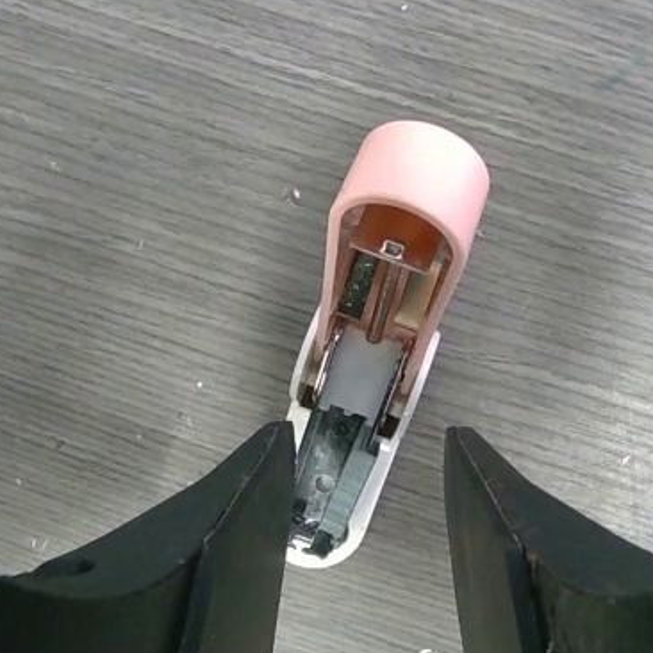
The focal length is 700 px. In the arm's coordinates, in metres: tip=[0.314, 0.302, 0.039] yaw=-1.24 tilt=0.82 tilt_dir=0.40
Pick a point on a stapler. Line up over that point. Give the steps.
Stapler: pixel (409, 206)
Spot straight below the gripper: (369, 437)
Gap right in the picture ≈ 0.011 m
Gap up in the picture ≈ 0.042 m
Picture right, in the arm's axes = (cos(yaw), sin(yaw)) = (cos(-1.24), sin(-1.24)) = (0.325, -0.946)
Picture up, in the arm's axes = (-sin(yaw), cos(yaw)) = (0.946, 0.325)
Move = gap right · picture right + gap up · picture up = 0.011 · (0.325, -0.946) + 0.042 · (0.946, 0.325) = (0.043, 0.003) m
New position = tip + move = (0.314, 0.302) + (0.043, 0.003) = (0.357, 0.305) m
Distance to move = √(0.043² + 0.003²) = 0.043 m
Lined up before the move (within 0.02 m)? 0.043 ≥ 0.02, so no
